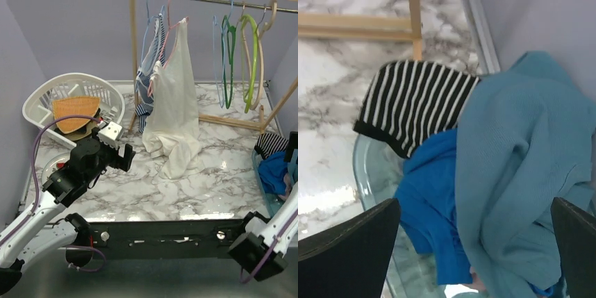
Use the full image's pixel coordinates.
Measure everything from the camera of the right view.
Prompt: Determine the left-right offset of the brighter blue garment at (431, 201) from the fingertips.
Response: 0.054 m to the left

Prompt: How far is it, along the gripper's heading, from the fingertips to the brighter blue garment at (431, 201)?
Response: about 0.089 m

